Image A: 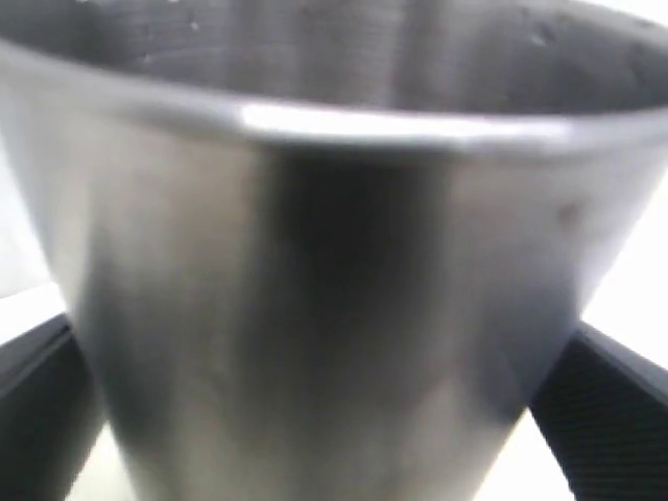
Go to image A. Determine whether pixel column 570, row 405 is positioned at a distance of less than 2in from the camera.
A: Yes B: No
B
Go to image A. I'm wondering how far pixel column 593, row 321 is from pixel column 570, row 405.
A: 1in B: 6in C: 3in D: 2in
B
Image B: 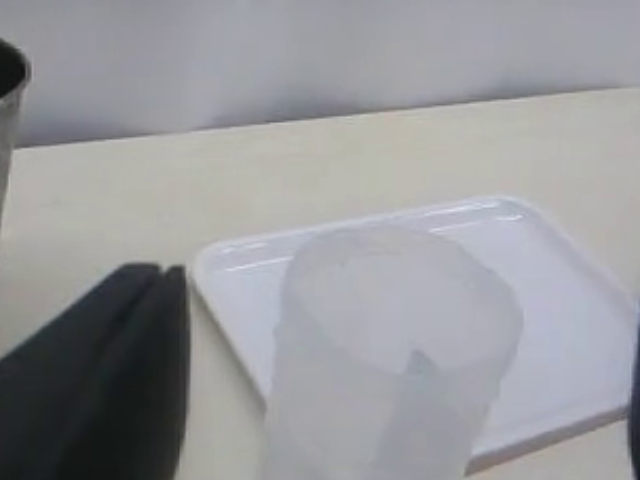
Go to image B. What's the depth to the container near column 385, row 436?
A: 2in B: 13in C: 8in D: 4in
B
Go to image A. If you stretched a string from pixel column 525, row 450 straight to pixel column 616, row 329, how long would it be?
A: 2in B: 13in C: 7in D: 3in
D
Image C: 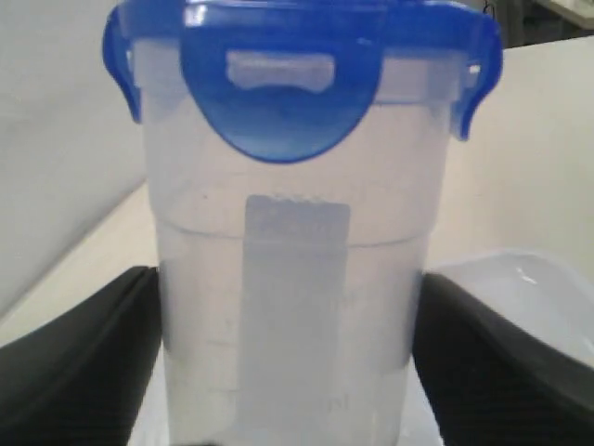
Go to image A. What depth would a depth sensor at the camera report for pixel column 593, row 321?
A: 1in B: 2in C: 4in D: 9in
D
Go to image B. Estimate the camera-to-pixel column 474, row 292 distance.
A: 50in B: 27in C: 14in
C
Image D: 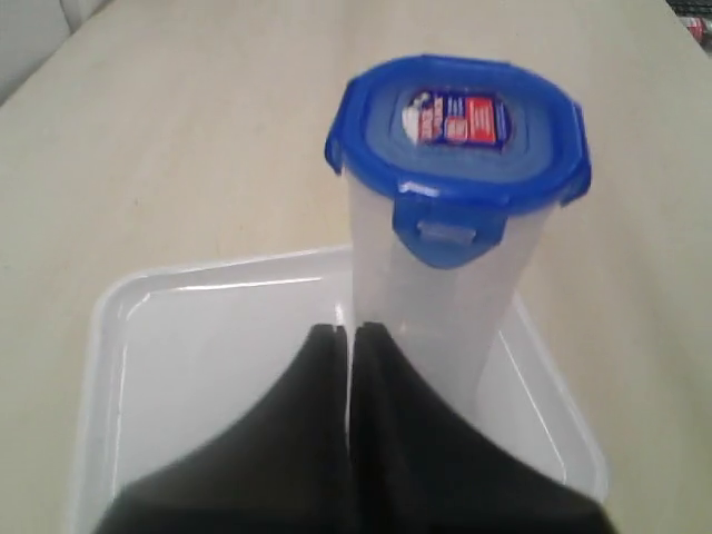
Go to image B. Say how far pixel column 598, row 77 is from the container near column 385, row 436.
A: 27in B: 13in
A
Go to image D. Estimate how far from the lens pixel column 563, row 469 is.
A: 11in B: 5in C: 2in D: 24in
A
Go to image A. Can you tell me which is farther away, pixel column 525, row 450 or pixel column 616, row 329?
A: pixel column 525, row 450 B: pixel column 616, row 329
B
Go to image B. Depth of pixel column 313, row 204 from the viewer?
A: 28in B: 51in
A
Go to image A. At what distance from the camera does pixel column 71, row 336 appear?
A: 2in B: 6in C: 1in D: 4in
D
